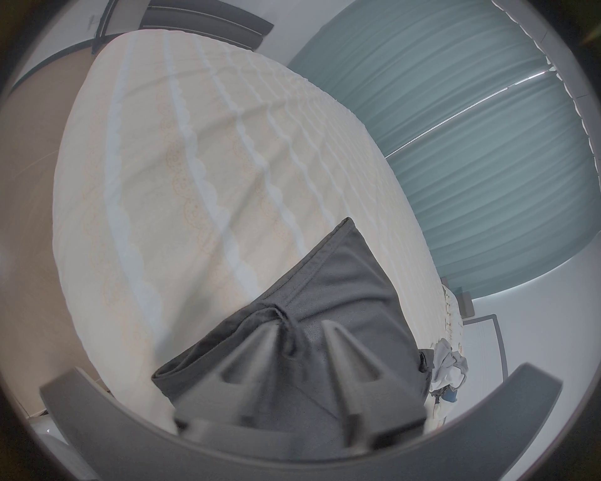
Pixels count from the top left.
Depth to the spot at pixel (172,321), please. Answer in cm.

8.4 cm.

The spot at pixel (213,154) — depth (cm)?

14.5 cm.

Find the distance between the spot at pixel (218,156) and the camera. Answer in cm.

14.9 cm.

What's the distance between the spot at pixel (213,154) and the spot at pixel (424,209) (cm)?

165.9 cm.

camera distance: the spot at pixel (237,288) less than the spot at pixel (424,209)?

Yes.

How distant is the spot at pixel (218,156) from the spot at pixel (190,224) (cm)?

8.4 cm.

